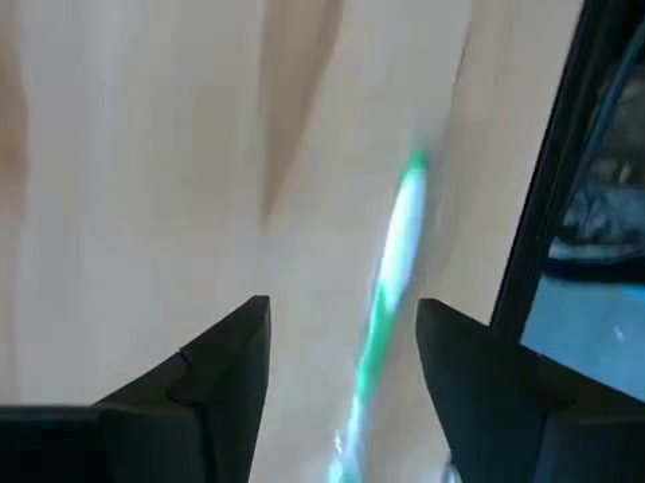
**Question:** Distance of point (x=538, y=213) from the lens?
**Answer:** 21.8 cm.

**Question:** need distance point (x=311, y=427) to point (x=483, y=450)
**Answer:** 15.4 cm.

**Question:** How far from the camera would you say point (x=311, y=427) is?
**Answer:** 21.4 cm.

